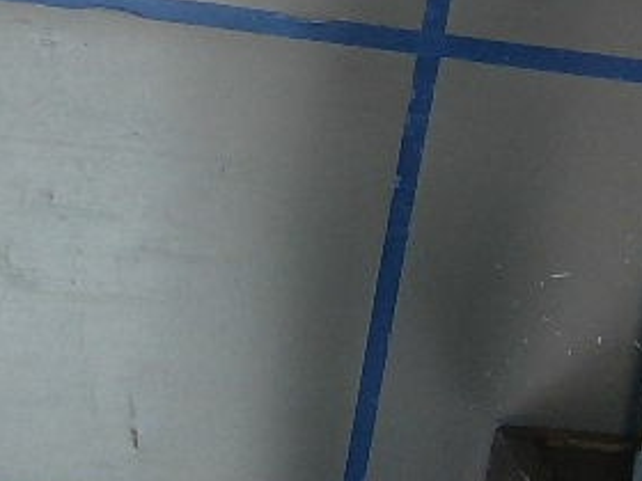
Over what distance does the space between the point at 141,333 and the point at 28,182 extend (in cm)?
8.3

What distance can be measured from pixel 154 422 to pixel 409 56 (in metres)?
0.20

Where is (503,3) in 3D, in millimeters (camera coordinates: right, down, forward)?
(74, -98, 445)

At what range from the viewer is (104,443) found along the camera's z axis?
1.591 ft

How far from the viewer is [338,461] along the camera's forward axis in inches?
19.46

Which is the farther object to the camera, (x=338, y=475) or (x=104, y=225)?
(x=338, y=475)

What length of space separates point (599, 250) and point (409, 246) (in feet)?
0.27

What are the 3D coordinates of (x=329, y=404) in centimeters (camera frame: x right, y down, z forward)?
(0.3, 7.4, 48.7)

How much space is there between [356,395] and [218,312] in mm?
73

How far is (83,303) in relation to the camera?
0.47 m

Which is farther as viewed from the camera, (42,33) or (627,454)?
(627,454)

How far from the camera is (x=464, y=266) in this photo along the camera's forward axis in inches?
18.66

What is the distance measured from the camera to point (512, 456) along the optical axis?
465 mm

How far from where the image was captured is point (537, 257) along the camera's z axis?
47.5 cm

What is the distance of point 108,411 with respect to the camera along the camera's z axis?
0.48 metres

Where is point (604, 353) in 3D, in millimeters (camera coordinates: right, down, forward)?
(125, 50, 488)

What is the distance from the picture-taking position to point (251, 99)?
448mm

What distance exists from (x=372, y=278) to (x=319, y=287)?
0.076 feet

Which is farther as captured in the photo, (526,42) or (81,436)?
(81,436)

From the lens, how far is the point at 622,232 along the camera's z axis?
474 mm

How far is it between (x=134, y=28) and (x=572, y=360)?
24.1cm
